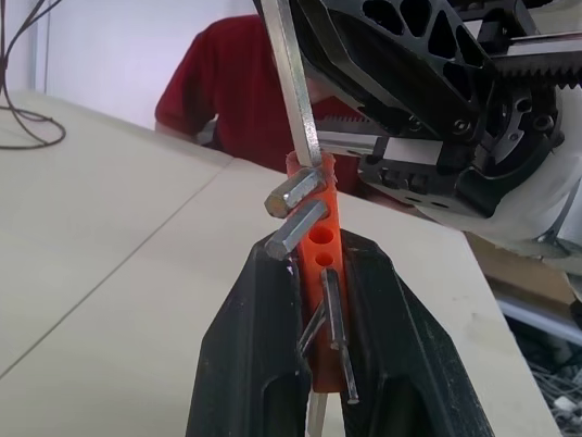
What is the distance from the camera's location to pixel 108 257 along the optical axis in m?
0.372

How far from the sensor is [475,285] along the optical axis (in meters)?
0.549

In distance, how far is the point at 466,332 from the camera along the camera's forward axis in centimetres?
44.7

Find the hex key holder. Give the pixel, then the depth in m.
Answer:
[319,264], 0.079 m

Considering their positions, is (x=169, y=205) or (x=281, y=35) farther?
(x=169, y=205)

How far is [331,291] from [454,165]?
0.194ft

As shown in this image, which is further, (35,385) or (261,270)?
(35,385)

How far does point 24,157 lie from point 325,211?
0.529 metres

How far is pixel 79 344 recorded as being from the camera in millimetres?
281

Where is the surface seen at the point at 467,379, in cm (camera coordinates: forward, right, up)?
(6.3, 2.5, -2.3)

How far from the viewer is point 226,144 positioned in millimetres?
878

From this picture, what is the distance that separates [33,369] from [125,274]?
115 mm

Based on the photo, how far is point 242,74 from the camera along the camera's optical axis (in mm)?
802

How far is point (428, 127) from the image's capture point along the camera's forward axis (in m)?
0.111

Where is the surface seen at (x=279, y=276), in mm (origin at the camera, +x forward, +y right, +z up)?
(72, -2, -10)

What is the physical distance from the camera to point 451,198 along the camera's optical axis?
0.117 m

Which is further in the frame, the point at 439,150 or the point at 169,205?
the point at 169,205

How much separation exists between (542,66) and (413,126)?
0.032m
